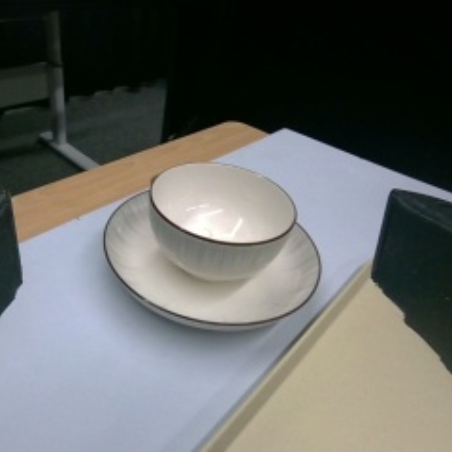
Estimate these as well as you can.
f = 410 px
### Do you know how wide the bowl is? Give it in m. Roughly is fine.
Roughly 0.11 m

### What's the range from the camera to the plate? Give it in m. Roughly is fine.
Roughly 0.32 m

### how far between the bowl at (223, 211) and the plate at (234, 306)
Give it in m. Roughly is fine.
Roughly 0.09 m

